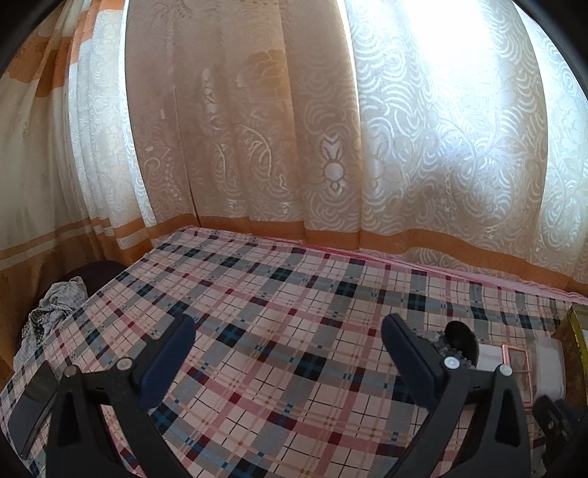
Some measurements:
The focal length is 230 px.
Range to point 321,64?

Close to 18.5 cm.

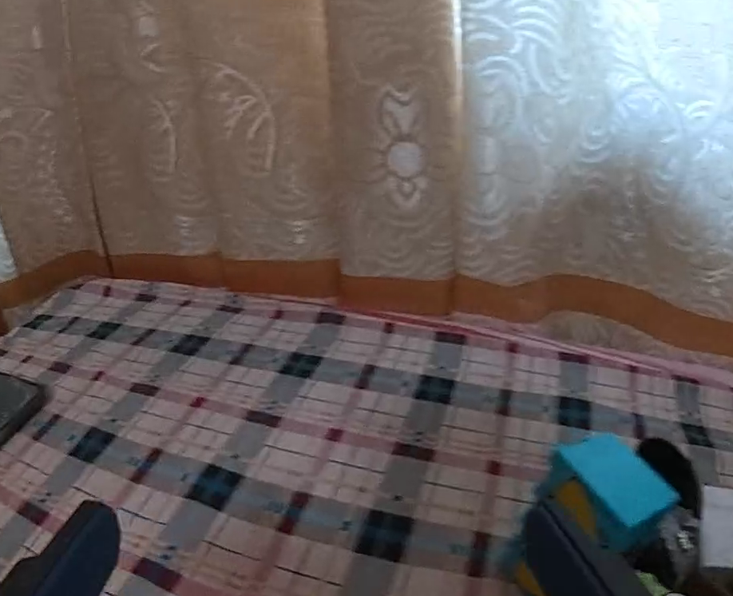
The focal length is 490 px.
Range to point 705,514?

Close to 16.9 cm.

